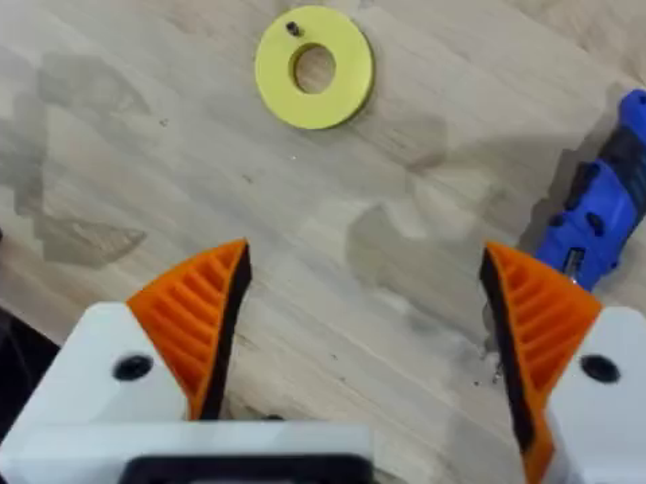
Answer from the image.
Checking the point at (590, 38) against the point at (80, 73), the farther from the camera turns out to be the point at (80, 73).
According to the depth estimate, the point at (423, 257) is 0.392 meters from the camera.
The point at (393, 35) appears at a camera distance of 0.367 meters.
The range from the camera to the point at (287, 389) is 0.441 meters.
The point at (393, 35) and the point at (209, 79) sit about 0.152 meters from each other.
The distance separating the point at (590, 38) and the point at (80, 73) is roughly 0.407 meters.
